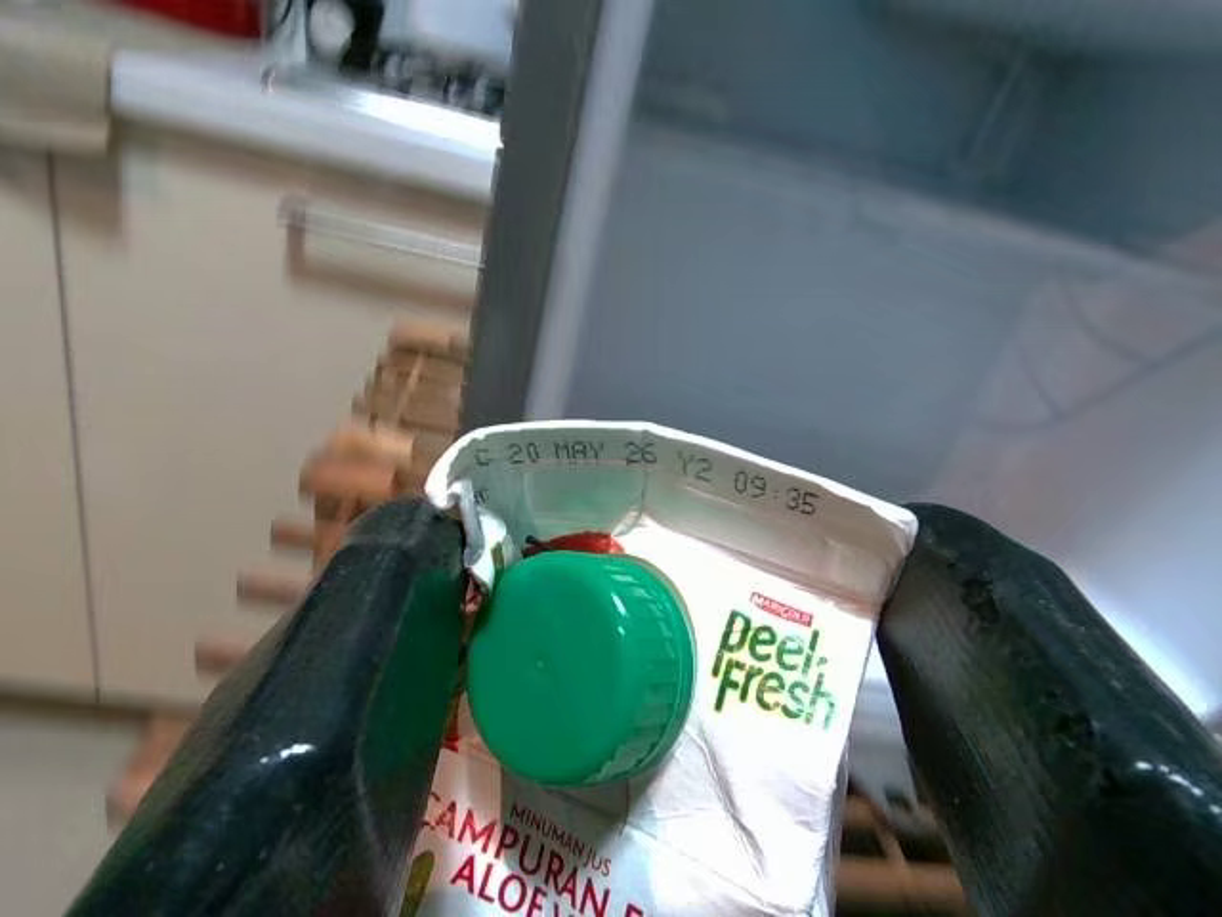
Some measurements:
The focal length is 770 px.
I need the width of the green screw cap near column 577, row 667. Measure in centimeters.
2.6 centimeters
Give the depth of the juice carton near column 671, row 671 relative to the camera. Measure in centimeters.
8.5 centimeters
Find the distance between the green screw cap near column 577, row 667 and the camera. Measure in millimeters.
83 millimeters
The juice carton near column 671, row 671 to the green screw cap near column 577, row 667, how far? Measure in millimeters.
10 millimeters
